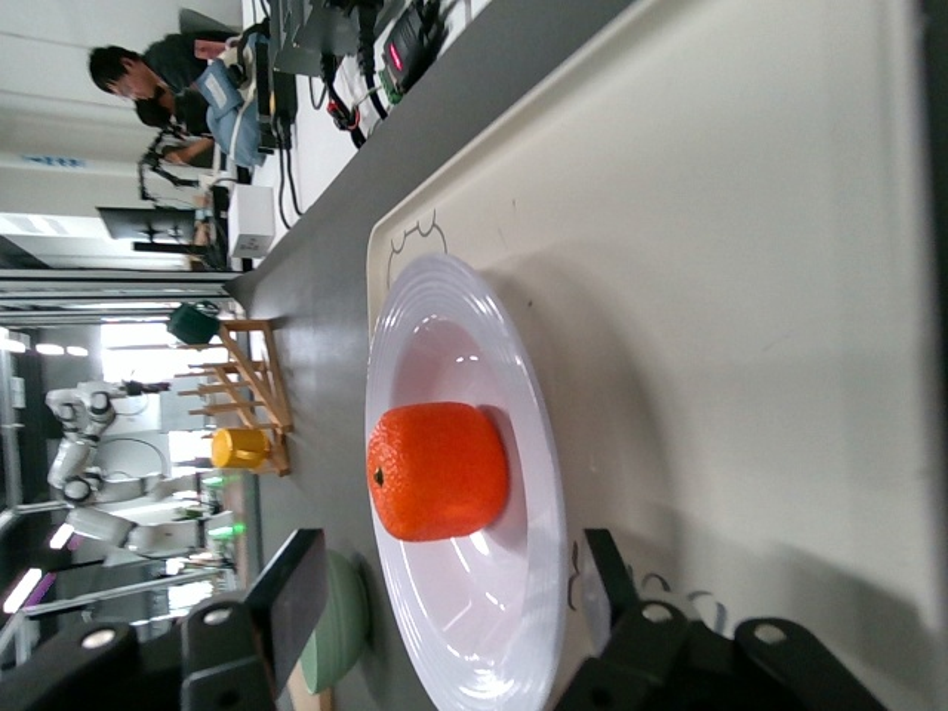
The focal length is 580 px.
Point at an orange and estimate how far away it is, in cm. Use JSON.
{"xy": [436, 462], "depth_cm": 25.0}
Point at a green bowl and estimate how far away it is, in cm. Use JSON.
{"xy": [336, 640], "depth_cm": 49.9}
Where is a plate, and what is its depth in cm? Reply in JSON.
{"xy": [479, 600], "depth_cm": 28.7}
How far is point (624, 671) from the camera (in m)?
0.088
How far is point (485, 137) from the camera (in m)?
0.270
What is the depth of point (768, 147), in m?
0.150
